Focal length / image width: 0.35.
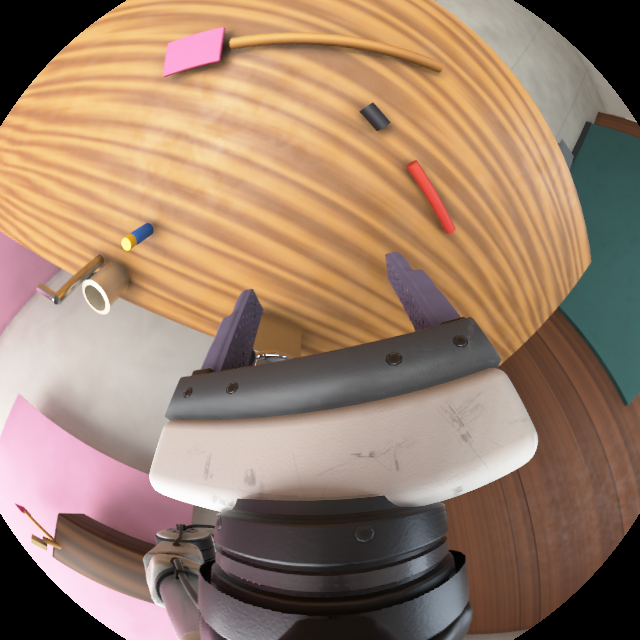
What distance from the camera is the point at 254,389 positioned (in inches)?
2.52

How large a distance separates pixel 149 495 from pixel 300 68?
116.7 cm

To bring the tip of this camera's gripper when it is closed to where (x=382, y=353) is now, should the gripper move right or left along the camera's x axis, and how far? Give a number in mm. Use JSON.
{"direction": "right", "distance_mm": 18}

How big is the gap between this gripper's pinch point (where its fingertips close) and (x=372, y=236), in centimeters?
19.4

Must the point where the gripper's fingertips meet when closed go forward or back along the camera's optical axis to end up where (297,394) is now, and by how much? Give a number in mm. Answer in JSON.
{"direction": "back", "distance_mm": 92}

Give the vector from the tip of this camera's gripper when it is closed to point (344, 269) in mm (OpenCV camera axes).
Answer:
(37, -52, 186)

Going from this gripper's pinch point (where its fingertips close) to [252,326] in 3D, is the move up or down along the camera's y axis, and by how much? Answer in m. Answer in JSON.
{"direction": "down", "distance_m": 0.029}

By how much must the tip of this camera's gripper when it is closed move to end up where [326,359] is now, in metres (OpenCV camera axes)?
(0.002, 0.037, -0.085)

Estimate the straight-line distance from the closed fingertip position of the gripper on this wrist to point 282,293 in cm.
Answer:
21.9

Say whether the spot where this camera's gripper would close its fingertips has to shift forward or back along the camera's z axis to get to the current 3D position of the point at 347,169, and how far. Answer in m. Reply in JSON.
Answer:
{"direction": "forward", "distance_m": 0.089}

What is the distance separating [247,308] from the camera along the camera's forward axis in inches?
5.33

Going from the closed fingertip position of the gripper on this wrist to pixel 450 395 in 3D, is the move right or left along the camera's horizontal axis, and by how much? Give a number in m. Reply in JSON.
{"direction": "right", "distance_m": 0.030}

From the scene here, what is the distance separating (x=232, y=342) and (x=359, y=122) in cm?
28.3

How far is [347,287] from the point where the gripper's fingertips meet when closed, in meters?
0.21

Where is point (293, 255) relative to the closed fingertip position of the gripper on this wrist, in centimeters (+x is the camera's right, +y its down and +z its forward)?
(-3.9, -6.9, 16.8)

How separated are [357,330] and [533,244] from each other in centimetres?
42.5

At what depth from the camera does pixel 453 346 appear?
0.182ft

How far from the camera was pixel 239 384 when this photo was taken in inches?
2.64

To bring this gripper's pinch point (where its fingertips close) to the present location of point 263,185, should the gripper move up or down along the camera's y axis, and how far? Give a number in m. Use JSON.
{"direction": "up", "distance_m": 0.148}

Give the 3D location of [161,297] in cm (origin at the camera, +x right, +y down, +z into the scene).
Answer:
(-29.6, -4.2, 34.7)
